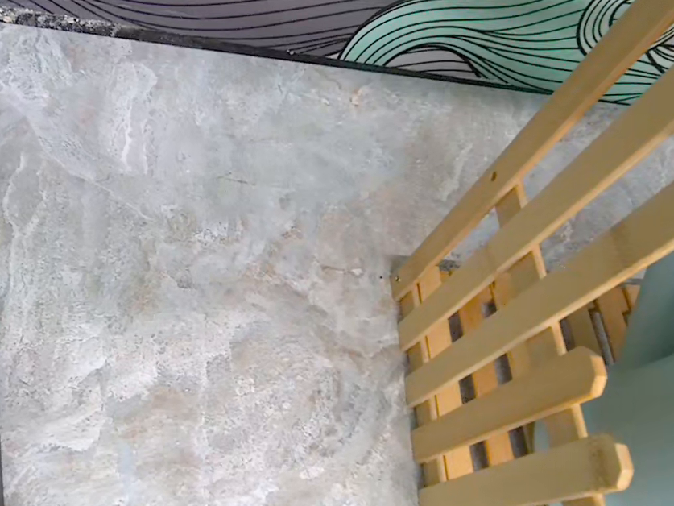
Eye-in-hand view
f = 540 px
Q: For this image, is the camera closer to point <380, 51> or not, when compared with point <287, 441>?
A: nope
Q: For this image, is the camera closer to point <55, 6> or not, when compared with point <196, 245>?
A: nope
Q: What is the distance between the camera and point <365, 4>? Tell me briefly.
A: The distance between the lens and point <365, 4> is 52.7 cm.
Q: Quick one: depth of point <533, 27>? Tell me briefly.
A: Point <533, 27> has a depth from the camera of 58.1 cm.
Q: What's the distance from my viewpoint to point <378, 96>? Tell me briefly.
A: Relative to the camera, point <378, 96> sits at a depth of 53.5 cm.
